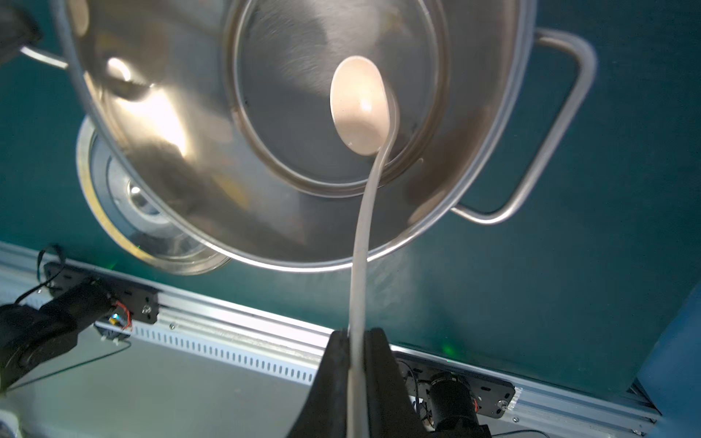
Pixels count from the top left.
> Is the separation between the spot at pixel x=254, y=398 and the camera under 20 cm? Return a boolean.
false
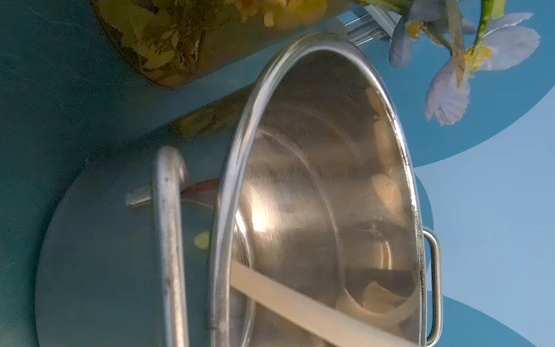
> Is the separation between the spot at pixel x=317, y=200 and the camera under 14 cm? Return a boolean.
false
